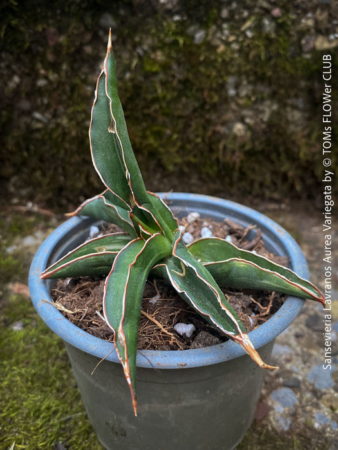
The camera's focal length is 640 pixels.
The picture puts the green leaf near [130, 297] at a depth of 256 mm.
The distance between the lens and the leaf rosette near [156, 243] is 279 mm.
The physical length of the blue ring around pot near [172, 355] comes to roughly 118 mm.
